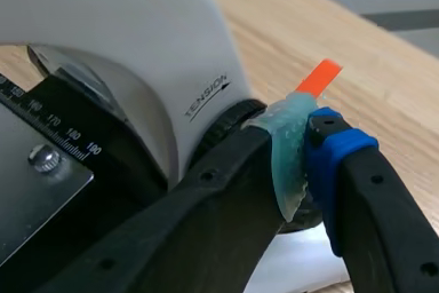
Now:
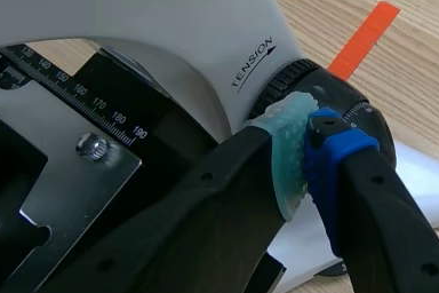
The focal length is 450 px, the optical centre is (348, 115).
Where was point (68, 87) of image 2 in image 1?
[22, 102]
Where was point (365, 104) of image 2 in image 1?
hidden
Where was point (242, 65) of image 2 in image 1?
[197, 97]
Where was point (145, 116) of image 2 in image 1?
[100, 134]
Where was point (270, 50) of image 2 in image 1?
[224, 86]
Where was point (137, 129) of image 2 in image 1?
[91, 146]
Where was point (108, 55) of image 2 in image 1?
[63, 76]
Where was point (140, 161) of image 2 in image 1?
[91, 176]
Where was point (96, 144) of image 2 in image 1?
[49, 156]
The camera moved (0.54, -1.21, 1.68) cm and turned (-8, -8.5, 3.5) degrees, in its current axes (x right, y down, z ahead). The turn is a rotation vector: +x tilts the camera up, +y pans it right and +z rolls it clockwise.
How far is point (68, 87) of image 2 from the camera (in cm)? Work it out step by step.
Match in image 1: (22, 102)
Lens distortion: too large to triangulate
Estimated depth ≈ 15.7 cm
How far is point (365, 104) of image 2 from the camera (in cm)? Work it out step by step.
Match in image 1: hidden, so can't triangulate
Estimated depth ≈ 20.7 cm
